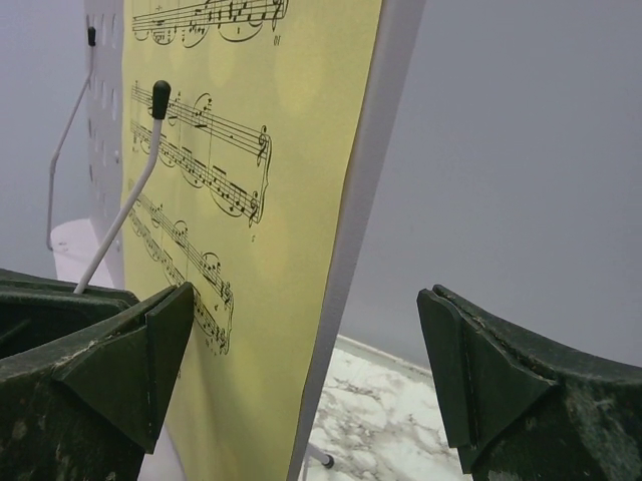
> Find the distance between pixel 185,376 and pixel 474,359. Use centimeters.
approximately 11.8 cm
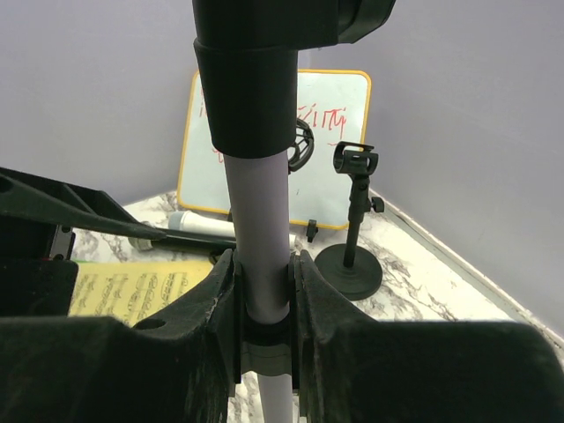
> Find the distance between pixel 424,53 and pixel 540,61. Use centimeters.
approximately 17.4 cm
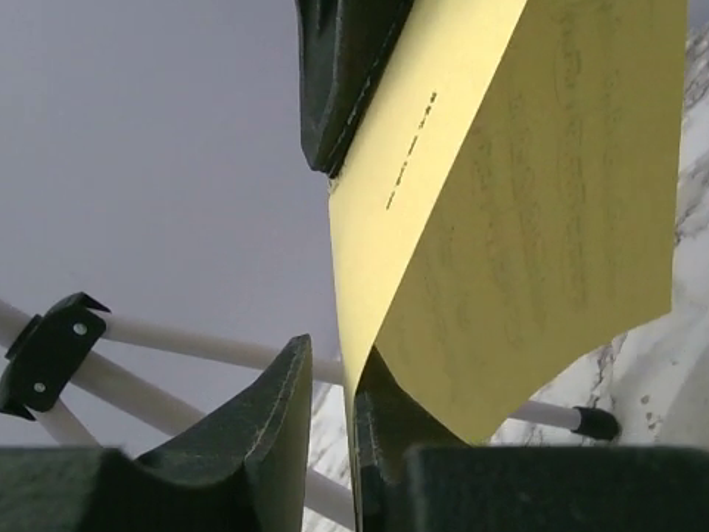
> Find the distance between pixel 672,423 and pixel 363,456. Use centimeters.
approximately 31.6 cm
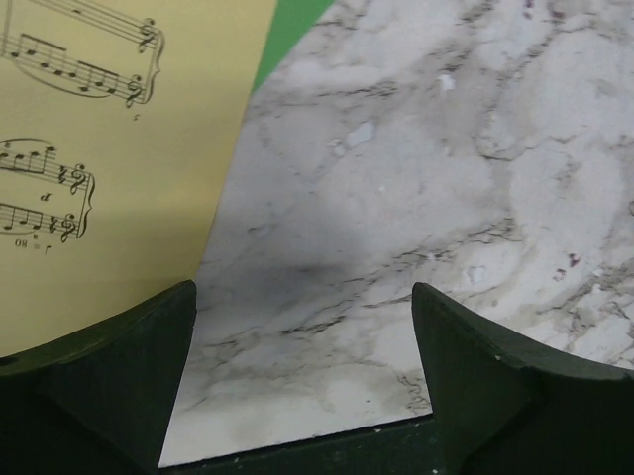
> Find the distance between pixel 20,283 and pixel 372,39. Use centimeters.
approximately 15.2 cm
